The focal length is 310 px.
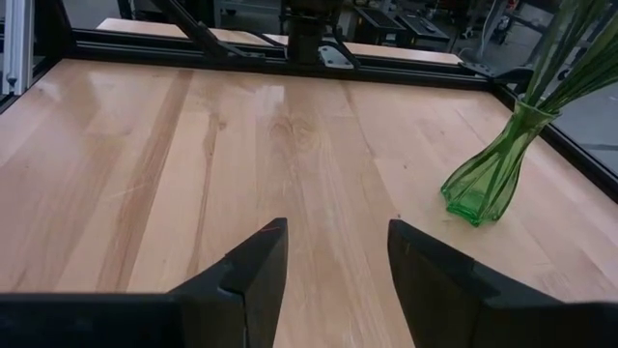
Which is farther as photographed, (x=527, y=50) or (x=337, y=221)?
(x=527, y=50)

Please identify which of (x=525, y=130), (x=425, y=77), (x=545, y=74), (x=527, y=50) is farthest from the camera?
(x=527, y=50)

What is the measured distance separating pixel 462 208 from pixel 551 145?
0.878 ft

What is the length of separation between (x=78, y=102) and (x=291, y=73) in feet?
0.976

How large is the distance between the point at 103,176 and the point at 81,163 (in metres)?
0.031

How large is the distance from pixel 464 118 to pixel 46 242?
21.18 inches

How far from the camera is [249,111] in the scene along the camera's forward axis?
41.8 cm

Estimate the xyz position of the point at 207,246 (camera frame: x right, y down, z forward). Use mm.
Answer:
(-85, 59, 258)

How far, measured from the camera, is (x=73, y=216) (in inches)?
10.25

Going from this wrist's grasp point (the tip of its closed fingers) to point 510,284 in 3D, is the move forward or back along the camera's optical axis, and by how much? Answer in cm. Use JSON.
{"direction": "back", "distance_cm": 4.6}

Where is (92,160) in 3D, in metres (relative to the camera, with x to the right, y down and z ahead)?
(-0.218, -0.015, 0.310)

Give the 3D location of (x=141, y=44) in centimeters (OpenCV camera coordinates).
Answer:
(-26.6, -20.6, 48.7)

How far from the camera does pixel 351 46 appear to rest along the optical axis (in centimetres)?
65.5

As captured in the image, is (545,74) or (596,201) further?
(596,201)

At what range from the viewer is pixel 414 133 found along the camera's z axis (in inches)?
17.27

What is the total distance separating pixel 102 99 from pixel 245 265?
423mm

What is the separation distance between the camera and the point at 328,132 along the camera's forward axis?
409 mm

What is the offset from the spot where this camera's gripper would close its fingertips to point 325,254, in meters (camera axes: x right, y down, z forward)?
(0.003, 0.049, 0.161)

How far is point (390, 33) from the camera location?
2021mm

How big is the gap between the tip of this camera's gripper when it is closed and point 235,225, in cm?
18.8

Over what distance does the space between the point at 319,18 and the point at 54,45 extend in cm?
37.7

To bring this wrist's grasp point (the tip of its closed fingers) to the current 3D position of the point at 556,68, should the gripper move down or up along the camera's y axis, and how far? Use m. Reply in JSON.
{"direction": "up", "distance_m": 0.100}

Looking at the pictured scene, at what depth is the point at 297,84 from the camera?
49.9 centimetres

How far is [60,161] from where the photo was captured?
0.303 metres

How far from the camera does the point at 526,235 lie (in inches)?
12.72

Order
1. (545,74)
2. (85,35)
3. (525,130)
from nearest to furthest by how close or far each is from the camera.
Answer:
(545,74), (525,130), (85,35)
